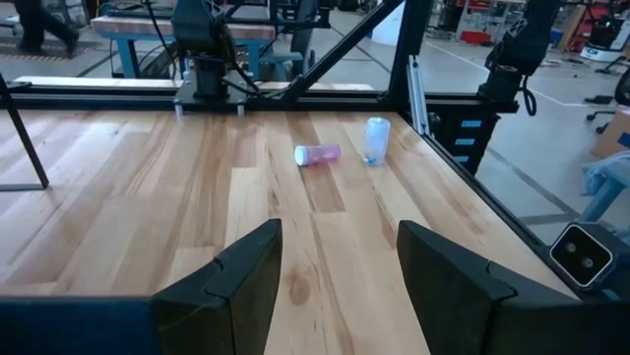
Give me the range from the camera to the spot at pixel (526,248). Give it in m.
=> 0.33 metres
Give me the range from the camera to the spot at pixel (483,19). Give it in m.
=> 4.61 metres
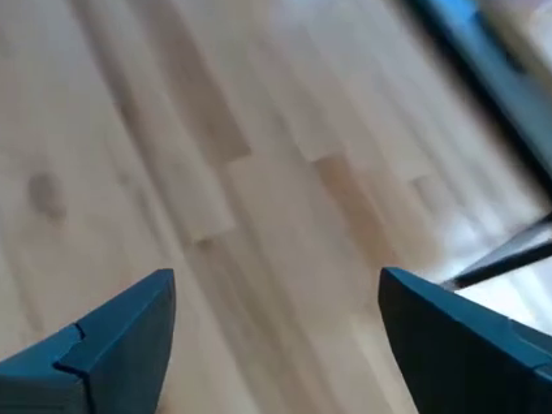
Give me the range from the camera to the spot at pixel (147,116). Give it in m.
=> 0.30 metres
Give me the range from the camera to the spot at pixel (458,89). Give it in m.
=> 0.51 metres
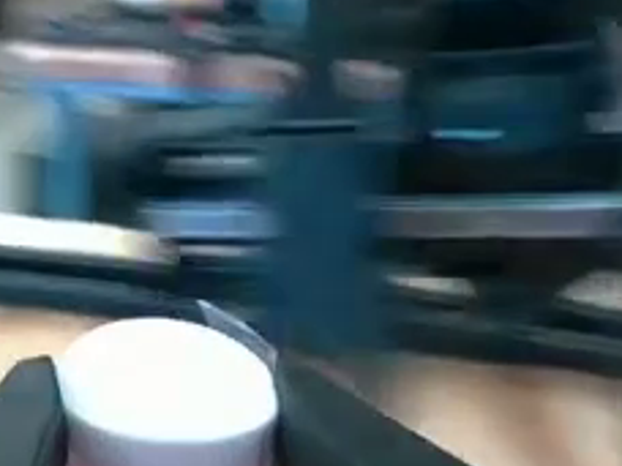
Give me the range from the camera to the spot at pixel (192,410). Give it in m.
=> 0.10 metres
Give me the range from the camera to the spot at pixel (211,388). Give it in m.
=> 0.10 metres
